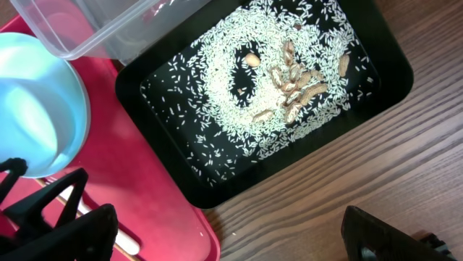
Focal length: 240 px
From the wrist cam's point of view, where is the black tray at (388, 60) relative to the gripper's aim, horizontally and vertically?
Answer: 163 mm right and 37 mm up
Determine whether the pale blue bowl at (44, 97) is within 100 mm of the end-effector fingertips.
Answer: nope
The black tray — how far ahead of the fingertips along the approach axis?
Answer: 178 mm
